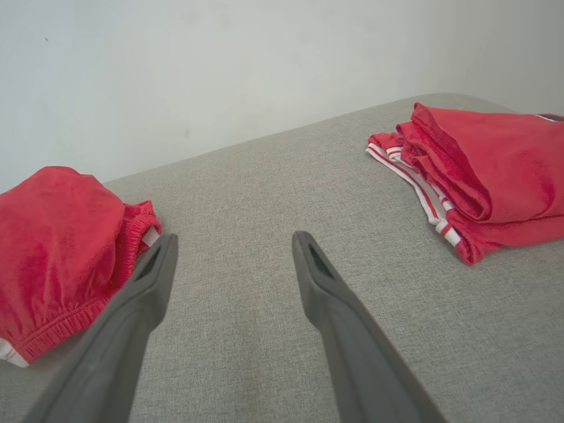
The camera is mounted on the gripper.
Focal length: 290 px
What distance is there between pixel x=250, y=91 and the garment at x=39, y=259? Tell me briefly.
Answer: They're about 19.6 in apart.
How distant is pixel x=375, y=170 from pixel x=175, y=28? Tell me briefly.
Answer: I get 17.9 in.
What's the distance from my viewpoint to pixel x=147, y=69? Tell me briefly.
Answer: 21.2 in from the camera.
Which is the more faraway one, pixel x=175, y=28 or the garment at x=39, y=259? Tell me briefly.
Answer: Probably pixel x=175, y=28.
